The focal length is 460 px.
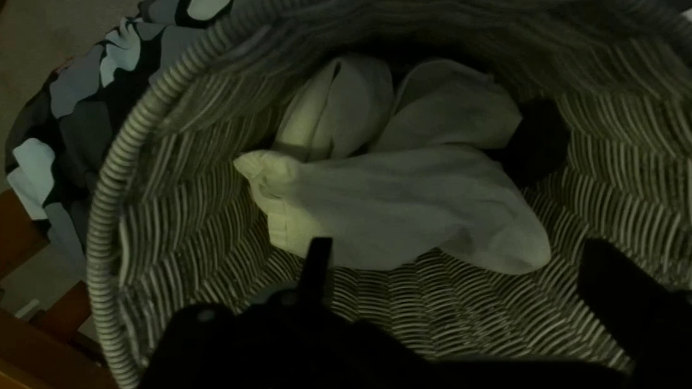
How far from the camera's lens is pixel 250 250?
0.320 m

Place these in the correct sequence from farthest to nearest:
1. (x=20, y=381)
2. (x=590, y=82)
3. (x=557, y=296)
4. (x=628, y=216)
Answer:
(x=20, y=381) > (x=557, y=296) > (x=628, y=216) > (x=590, y=82)

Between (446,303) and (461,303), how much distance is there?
1.1 cm

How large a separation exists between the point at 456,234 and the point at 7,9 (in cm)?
148.6

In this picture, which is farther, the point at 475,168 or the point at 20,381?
the point at 20,381

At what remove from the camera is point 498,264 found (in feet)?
0.983

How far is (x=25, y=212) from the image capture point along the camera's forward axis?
0.599 metres

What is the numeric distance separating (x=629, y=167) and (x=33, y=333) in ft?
1.923

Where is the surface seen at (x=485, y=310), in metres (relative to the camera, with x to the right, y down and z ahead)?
(0.100, 0.084, 0.323)

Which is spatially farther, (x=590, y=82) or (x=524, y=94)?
(x=524, y=94)

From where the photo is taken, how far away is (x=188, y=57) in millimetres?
158

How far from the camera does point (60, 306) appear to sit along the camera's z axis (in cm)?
56.7

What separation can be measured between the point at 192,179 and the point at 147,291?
0.060 meters

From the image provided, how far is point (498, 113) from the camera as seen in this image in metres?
0.296

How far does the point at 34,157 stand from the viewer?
1.960ft

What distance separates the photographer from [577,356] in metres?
0.265

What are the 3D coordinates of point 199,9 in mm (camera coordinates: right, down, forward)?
(-136, -173, 439)

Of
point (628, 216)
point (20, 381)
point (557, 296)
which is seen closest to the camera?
point (628, 216)

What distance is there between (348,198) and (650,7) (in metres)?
0.174

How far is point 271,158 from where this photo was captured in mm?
275

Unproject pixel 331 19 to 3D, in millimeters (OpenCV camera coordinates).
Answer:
(-6, -72, 192)

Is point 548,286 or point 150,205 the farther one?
point 548,286

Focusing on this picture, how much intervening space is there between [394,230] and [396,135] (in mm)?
59
